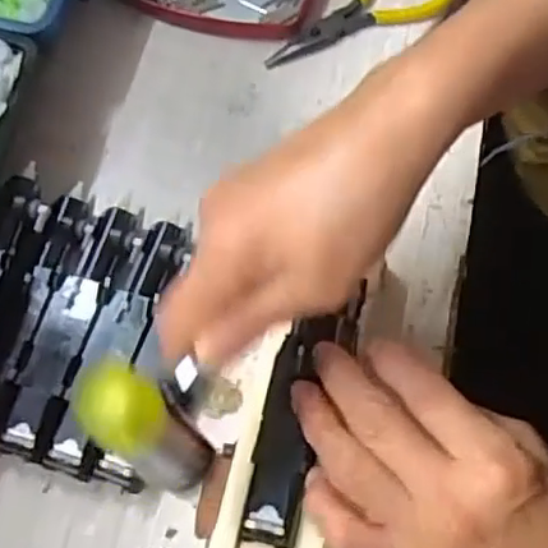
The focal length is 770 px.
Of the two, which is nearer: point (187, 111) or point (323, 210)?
point (323, 210)

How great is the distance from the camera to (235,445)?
357mm

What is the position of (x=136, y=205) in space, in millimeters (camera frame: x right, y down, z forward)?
(-72, -38, 409)

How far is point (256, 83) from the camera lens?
42.3cm

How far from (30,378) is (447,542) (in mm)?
196

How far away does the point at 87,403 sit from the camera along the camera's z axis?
0.26m

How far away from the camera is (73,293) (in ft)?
1.23

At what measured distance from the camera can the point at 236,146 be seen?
415 millimetres

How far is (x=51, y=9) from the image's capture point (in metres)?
0.40

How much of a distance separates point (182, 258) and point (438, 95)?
0.17 m

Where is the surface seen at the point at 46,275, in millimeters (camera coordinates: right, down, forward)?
(-108, -1, 379)

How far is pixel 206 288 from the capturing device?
0.865ft

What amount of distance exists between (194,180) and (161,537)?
173mm

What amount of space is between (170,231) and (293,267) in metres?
0.14

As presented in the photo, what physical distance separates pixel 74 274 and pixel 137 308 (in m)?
0.04

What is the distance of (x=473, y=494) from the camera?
27.2 cm

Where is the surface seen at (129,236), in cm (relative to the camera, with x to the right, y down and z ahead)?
(-7.1, -2.0, 38.6)

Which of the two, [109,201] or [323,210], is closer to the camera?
[323,210]

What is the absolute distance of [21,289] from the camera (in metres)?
0.38
